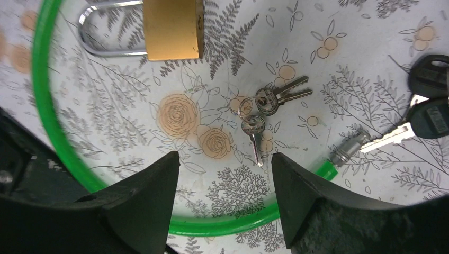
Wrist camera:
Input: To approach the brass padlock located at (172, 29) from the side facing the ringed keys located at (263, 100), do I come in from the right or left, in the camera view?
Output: right
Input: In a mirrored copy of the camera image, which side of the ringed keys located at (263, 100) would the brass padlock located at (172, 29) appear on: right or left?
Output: right
